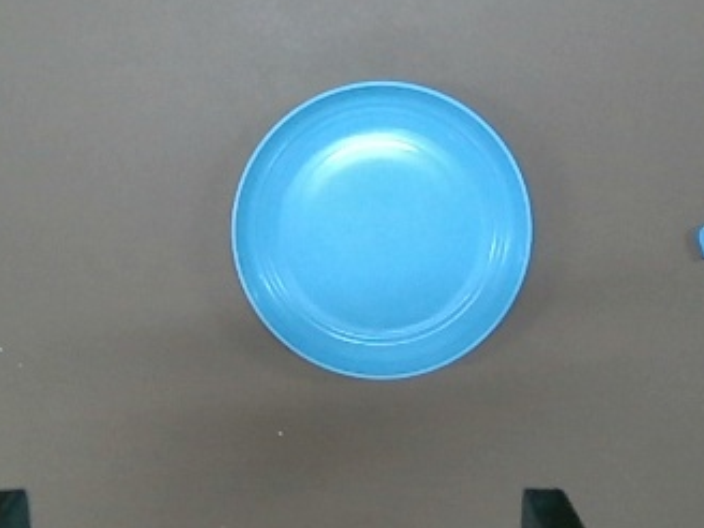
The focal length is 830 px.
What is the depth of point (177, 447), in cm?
58.6
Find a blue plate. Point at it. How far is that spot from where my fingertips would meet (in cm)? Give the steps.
Where the fingertips would meet: at (278, 508), depth ~ 16.4 cm
Blue plate: at (385, 228), depth ~ 56.5 cm
Ahead = object depth - fingertip depth = 56.5 - 16.4 = 40.1 cm
Right of the fingertips ~ 4.7 cm
Down from the fingertips ~ -3.9 cm
Straight-line distance = sqrt(ahead**2 + right**2 + down**2) = sqrt(40.1**2 + 4.7**2 + (-3.9)**2) = 40.6 cm
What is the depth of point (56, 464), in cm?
58.8
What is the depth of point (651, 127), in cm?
56.6
